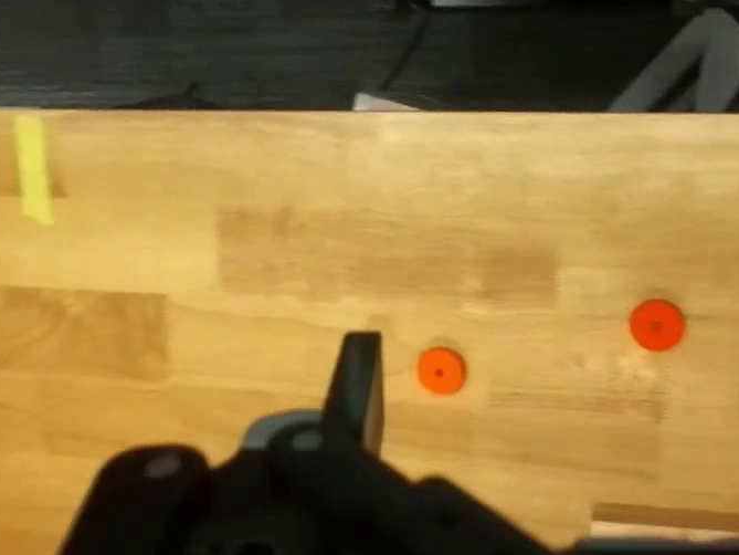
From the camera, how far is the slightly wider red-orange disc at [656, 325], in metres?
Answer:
I'd estimate 0.558 metres.
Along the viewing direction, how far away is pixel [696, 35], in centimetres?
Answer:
Around 117.1 centimetres.
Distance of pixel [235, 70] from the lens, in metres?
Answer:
Maybe 1.430 metres.
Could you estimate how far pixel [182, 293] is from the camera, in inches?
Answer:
Depth: 26.7 inches.
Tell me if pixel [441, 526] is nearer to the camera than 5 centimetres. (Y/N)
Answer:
N
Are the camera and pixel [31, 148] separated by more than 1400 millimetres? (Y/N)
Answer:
N
